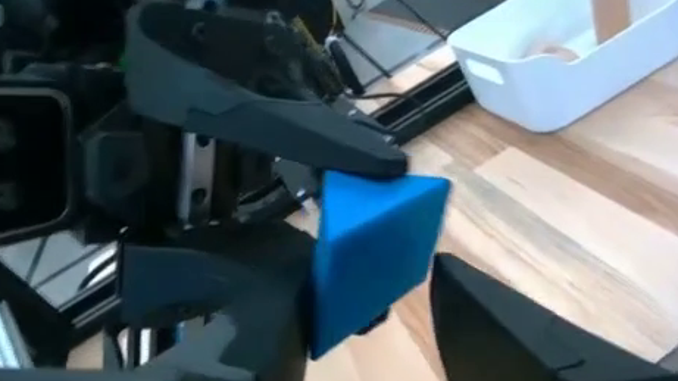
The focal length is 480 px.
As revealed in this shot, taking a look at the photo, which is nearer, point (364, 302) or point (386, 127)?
point (364, 302)

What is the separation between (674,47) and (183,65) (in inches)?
18.38

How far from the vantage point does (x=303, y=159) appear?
0.363ft

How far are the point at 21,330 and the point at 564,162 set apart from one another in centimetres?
53.4

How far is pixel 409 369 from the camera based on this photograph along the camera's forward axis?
0.311 meters

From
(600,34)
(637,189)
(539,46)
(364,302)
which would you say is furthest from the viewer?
(539,46)

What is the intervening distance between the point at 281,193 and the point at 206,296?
1.272ft

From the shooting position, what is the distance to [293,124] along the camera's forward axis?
11.1cm

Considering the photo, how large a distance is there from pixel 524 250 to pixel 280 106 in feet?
0.925

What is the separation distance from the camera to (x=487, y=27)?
1.629 feet

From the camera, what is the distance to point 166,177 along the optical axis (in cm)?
15.7

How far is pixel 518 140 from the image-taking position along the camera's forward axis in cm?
44.7

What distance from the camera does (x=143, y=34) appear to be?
0.403ft

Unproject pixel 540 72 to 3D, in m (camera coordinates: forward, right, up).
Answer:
(0.400, 0.168, 0.098)

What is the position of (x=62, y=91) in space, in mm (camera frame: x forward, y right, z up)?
(139, -82, 29)

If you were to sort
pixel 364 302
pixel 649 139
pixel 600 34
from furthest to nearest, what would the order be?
1. pixel 600 34
2. pixel 649 139
3. pixel 364 302

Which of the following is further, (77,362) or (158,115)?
(77,362)

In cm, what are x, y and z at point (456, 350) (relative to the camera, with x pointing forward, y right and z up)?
(8.9, 2.2, -3.0)

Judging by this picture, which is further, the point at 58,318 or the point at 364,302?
the point at 58,318

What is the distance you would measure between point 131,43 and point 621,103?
0.428 meters

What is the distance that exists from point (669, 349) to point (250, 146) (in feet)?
0.845

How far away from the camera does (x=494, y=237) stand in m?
0.368

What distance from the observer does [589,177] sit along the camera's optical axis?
372 millimetres
